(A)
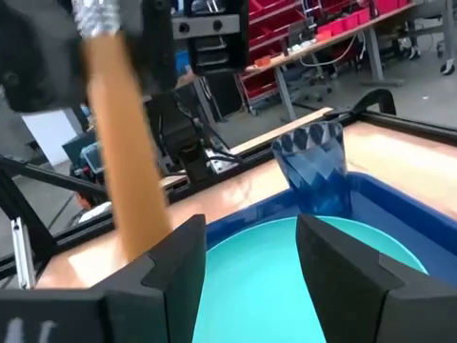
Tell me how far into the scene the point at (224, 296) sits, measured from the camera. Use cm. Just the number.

33.3

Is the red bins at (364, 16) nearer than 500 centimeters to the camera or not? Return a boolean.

True

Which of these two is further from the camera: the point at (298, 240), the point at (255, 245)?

point at (255, 245)

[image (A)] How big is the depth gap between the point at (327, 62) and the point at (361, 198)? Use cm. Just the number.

324.6

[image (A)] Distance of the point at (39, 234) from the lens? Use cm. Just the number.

59.0

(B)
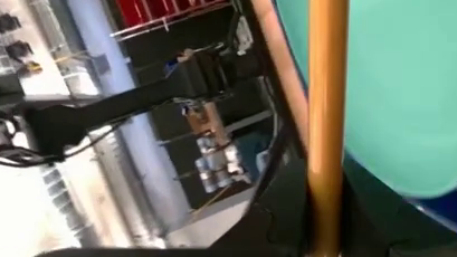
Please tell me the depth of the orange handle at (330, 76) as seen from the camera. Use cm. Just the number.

7.3

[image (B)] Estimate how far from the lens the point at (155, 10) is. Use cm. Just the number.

381.0

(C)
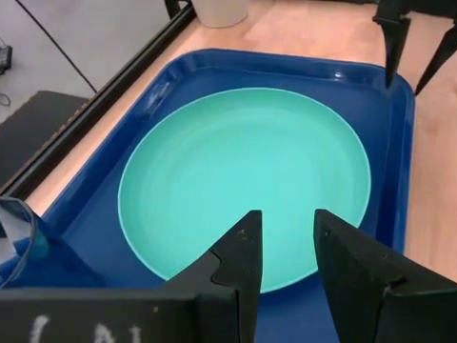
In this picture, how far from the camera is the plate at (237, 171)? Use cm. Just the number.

35.3

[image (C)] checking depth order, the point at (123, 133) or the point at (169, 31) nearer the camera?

point at (123, 133)

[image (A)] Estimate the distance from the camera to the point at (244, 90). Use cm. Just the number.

375.3

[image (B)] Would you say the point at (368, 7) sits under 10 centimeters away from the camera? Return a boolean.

False

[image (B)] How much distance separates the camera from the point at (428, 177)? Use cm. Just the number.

20.5

